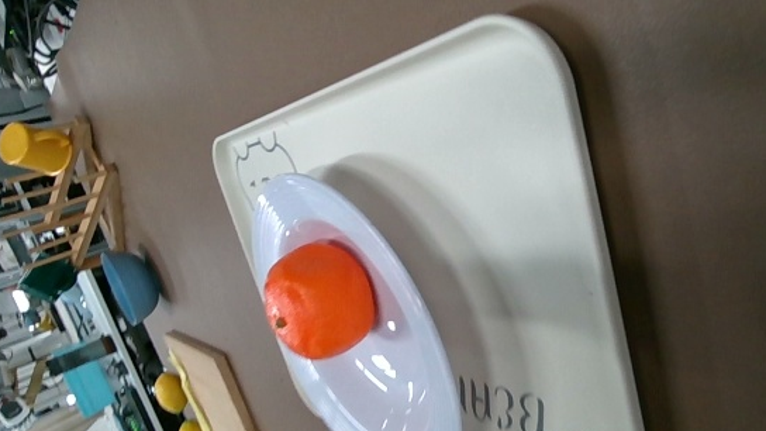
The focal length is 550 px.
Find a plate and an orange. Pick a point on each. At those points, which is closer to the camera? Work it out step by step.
Plate: at (385, 396), depth ≈ 41.1 cm
Orange: at (320, 297), depth ≈ 33.0 cm
Comparison: 33.0 < 41.1
Closer: orange
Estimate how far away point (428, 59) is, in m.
0.25
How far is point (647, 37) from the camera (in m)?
0.18
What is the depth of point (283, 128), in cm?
38.0
